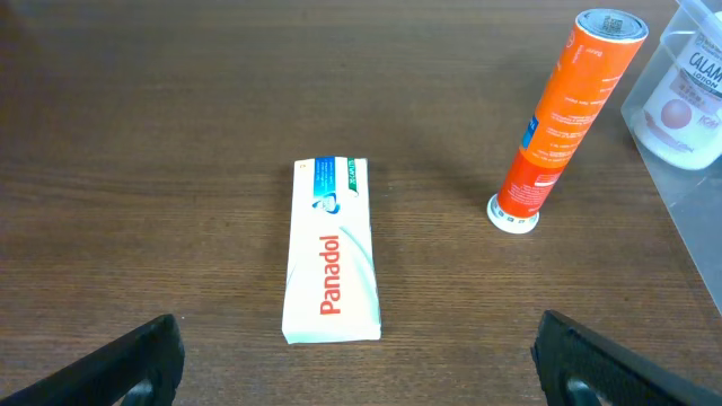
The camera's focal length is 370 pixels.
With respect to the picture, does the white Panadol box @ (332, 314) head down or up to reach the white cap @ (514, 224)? Up.
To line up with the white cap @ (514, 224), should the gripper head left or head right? Right.
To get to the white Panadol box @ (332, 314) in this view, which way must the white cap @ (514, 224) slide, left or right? Left.
